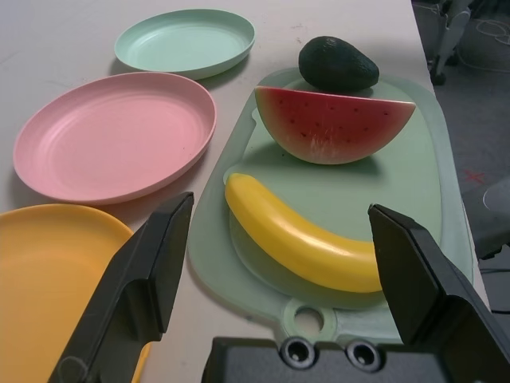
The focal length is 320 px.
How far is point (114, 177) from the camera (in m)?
0.300
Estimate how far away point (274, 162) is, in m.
0.308
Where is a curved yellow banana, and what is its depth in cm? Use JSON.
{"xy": [337, 262], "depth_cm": 20.5}
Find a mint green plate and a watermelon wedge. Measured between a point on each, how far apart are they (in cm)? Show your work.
Mint green plate: at (195, 44), depth ≈ 47.2 cm
Watermelon wedge: at (328, 129), depth ≈ 27.6 cm
Gap across the image ≈ 22.8 cm
Depth gap = 47.2 - 27.6 = 19.6 cm
Straight-line distance = √(gap across the image² + depth gap²) = √(22.8² + 19.6²) = 30.1 cm
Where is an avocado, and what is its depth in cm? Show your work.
Position in the image: (333, 67)
Edges: (301, 50), (372, 85)
Size in pixels = √((372 - 301)² + (85 - 50)²) = 79 px
Actual size ≈ 9.1 cm
Depth = focal length × actual size / size in pixels = 320 × 9.1 / 79 = 36.9 cm
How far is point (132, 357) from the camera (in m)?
0.082
